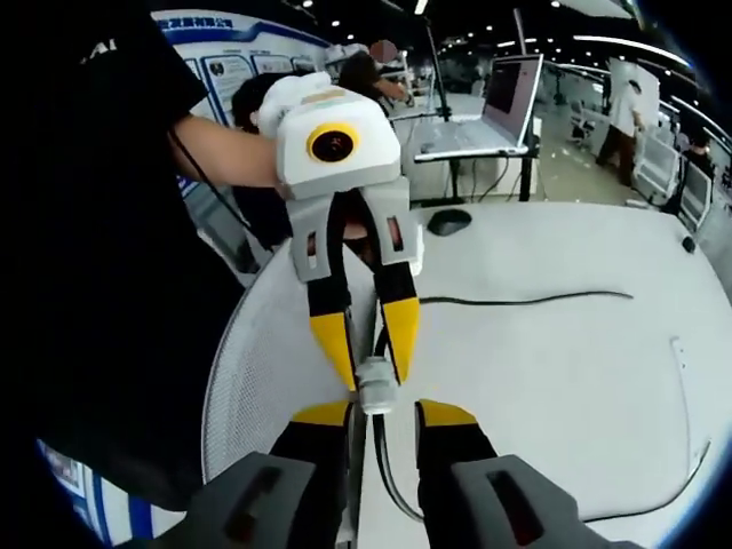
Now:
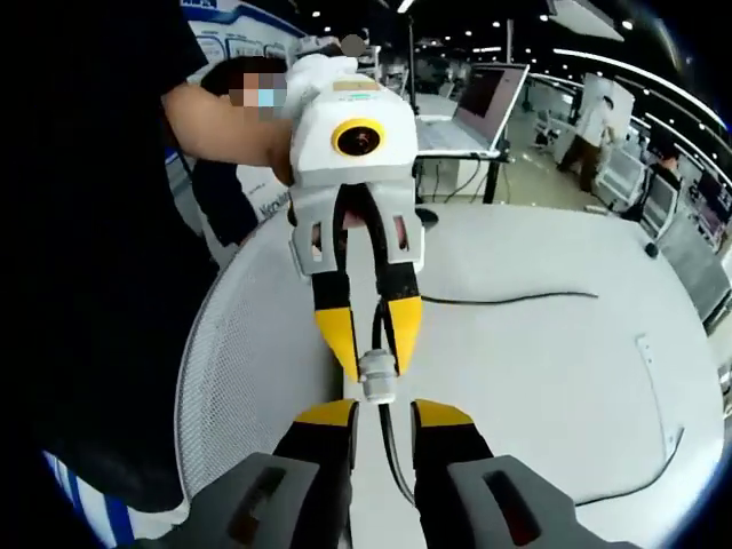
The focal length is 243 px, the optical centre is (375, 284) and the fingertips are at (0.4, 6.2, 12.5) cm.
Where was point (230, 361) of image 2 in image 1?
[259, 366]
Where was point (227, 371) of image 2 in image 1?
[255, 376]
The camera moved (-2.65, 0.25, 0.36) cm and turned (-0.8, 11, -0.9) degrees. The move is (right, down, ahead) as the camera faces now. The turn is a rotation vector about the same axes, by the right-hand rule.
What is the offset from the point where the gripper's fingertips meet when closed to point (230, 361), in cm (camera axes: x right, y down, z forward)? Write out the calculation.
Same point in image 1: (259, 366)
Lens distortion: too large to triangulate
Estimated depth ~ 21.3 cm
Right of the camera ~ -15.3 cm
Down from the camera ~ 8.1 cm
Offset = (right, down, depth) - fingertips = (-15.3, 8.1, 21.3) - (0.4, 6.2, 12.5) = (-15.7, 1.9, 8.8) cm
Would the fingertips close on that exact spot? no
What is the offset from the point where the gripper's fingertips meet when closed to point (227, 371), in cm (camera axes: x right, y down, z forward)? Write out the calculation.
Same point in image 1: (255, 376)
Lens distortion: too large to triangulate
Estimated depth ~ 20.5 cm
Right of the camera ~ -15.3 cm
Down from the camera ~ 8.9 cm
Offset = (right, down, depth) - fingertips = (-15.3, 8.9, 20.5) - (0.4, 6.2, 12.5) = (-15.7, 2.7, 8.0) cm
Would the fingertips close on that exact spot? no
